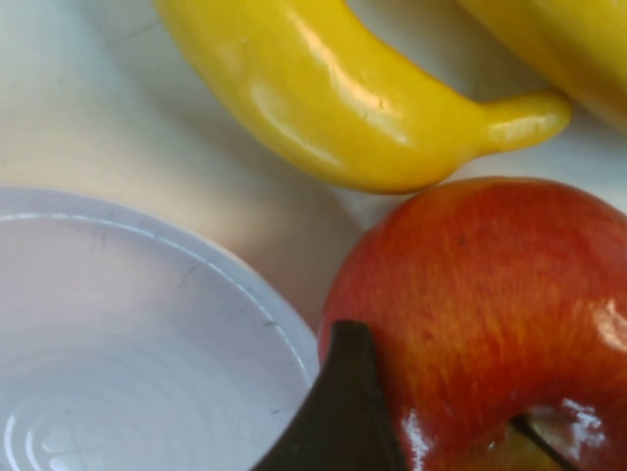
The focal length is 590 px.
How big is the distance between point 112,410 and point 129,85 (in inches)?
3.95

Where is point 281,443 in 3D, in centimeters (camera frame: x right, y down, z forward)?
(-0.3, 2.2, 6.8)

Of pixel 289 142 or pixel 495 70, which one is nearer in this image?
pixel 289 142

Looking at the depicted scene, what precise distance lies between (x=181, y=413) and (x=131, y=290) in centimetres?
4.4

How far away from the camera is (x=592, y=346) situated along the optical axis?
9.9 cm

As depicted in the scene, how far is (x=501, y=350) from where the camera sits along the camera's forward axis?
0.100 m

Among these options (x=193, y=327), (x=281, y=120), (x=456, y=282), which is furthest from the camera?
(x=193, y=327)

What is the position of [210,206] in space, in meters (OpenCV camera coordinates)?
(-0.029, -0.012, 0.170)

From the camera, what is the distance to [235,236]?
6.79 inches

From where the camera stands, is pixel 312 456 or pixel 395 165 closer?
pixel 312 456

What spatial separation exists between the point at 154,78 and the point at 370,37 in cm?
6.3

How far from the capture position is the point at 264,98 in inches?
4.95

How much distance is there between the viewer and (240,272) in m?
0.170

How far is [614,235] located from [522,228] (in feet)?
0.053

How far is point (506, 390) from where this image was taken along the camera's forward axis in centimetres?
10.0

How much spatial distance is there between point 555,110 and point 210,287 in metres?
0.104

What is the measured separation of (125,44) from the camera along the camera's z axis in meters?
0.158

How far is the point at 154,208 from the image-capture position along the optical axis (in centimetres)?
17.0

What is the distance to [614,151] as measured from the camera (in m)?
0.164

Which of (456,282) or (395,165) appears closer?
(456,282)

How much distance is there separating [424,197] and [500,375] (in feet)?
0.139

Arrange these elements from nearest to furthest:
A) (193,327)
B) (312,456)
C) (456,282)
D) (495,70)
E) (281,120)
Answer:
1. (312,456)
2. (456,282)
3. (281,120)
4. (495,70)
5. (193,327)

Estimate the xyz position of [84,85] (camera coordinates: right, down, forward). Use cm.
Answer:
(-6.0, -4.4, 16.1)
